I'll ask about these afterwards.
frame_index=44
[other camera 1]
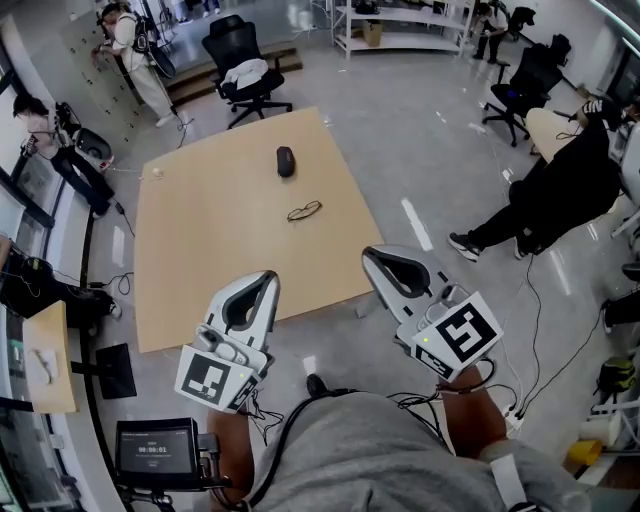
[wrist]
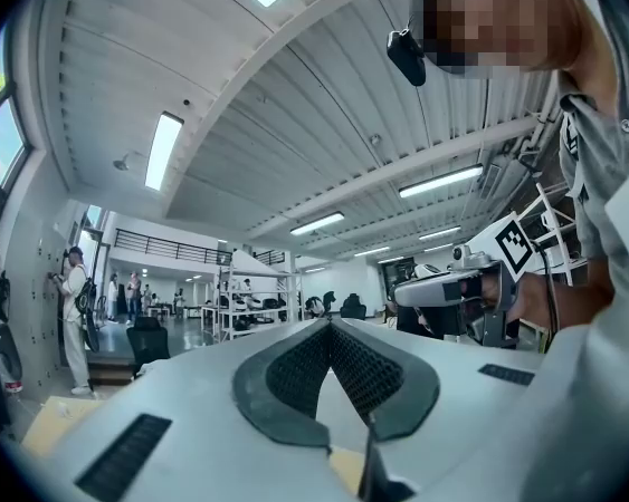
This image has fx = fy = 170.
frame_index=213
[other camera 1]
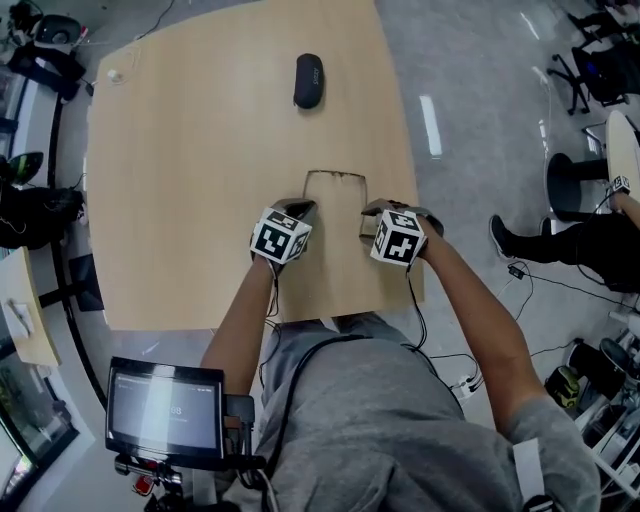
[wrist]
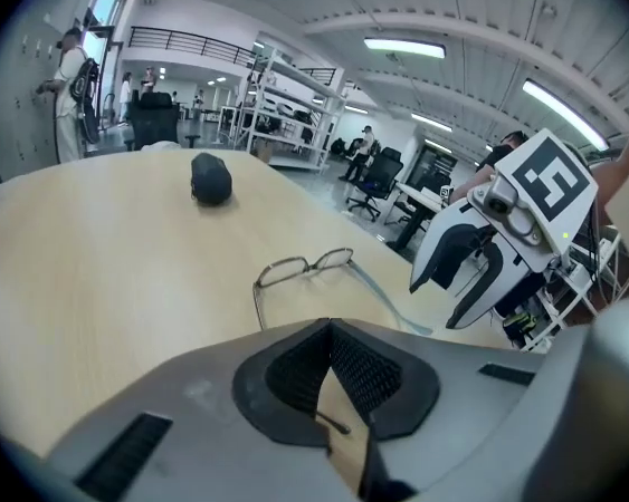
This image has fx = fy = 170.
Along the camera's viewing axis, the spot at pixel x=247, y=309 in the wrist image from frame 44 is 322 cm out.
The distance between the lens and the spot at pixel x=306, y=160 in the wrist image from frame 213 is 396 cm.
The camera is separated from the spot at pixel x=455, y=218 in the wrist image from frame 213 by 13 cm.
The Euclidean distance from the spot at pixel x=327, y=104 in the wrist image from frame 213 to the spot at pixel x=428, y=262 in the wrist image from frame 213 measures 451 cm.
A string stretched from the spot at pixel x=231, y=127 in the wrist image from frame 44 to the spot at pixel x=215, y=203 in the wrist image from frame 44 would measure 166 cm.
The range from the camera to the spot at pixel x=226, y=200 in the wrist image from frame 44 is 265 cm.
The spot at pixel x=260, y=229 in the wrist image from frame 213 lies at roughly 25 cm from the camera.
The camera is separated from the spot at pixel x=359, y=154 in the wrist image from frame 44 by 187 cm.
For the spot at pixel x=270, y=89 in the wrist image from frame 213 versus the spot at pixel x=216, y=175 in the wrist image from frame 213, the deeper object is the spot at pixel x=270, y=89 in the wrist image from frame 213.
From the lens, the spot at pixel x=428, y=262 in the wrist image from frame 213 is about 15 cm away.
